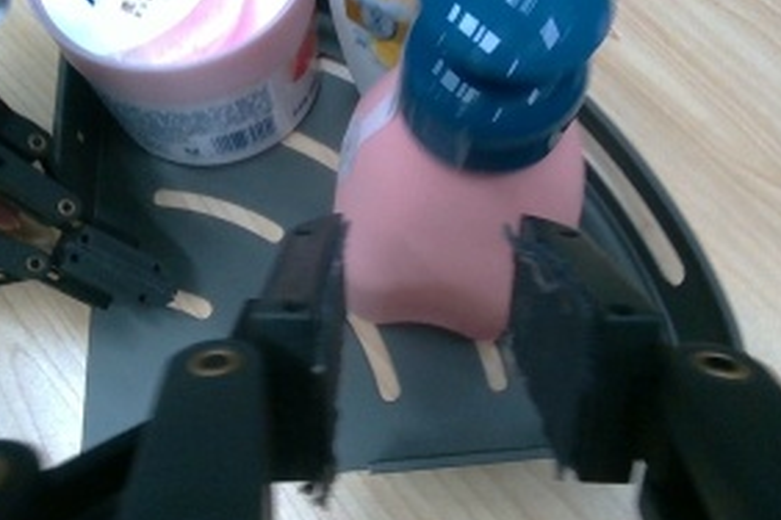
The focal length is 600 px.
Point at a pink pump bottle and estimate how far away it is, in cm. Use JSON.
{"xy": [469, 222], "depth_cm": 15.6}
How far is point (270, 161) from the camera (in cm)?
24.9
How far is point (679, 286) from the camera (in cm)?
21.4
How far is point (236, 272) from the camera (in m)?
0.234
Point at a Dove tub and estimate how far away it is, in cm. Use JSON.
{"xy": [186, 29], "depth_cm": 18.6}
